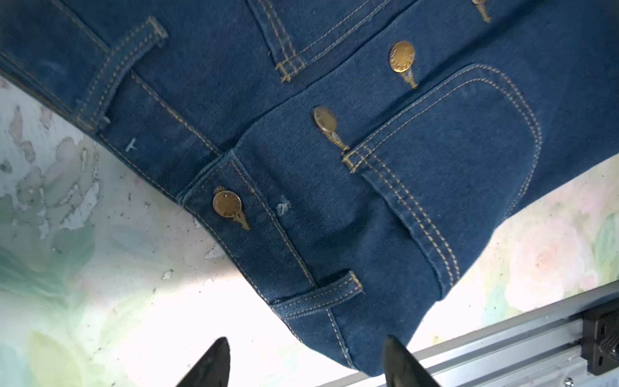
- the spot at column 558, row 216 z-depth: 0.21 metres.
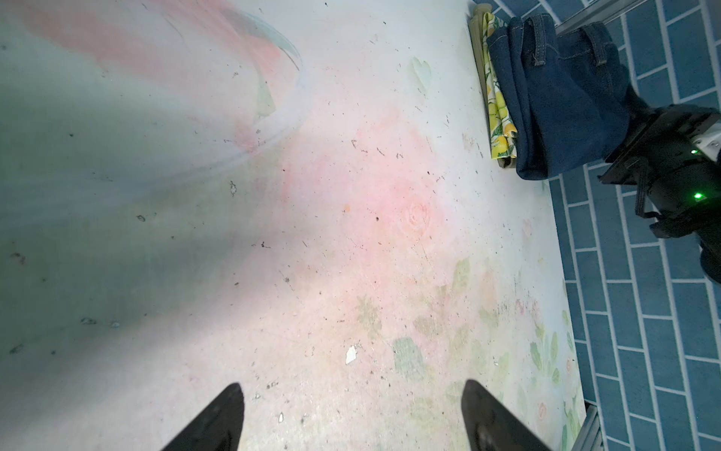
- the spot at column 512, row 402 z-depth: 0.33 metres.
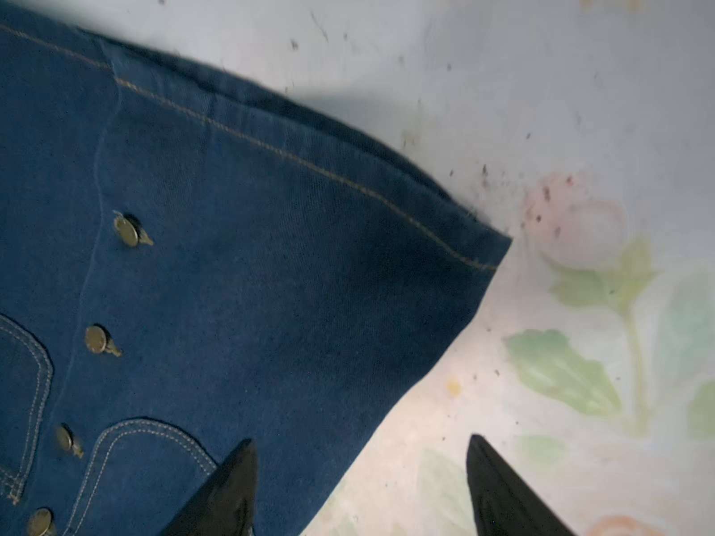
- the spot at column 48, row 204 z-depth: 0.19 metres.
